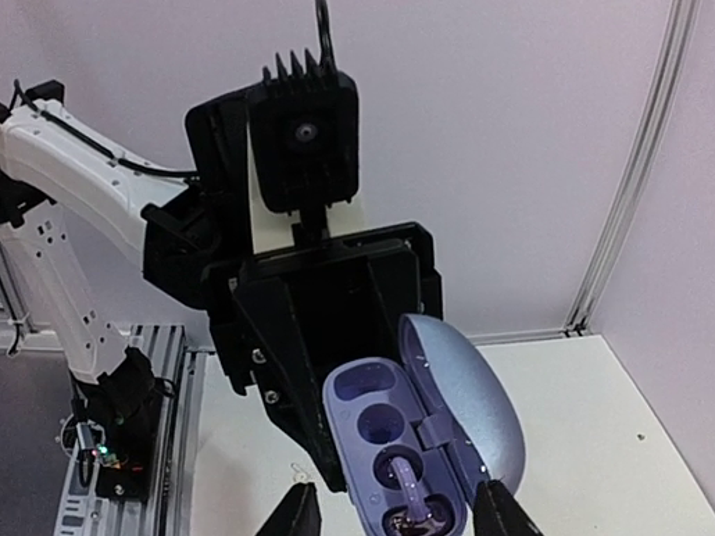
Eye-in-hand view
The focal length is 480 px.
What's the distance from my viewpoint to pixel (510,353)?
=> 761 mm
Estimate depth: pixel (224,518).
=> 489 mm
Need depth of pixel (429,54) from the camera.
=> 554 mm
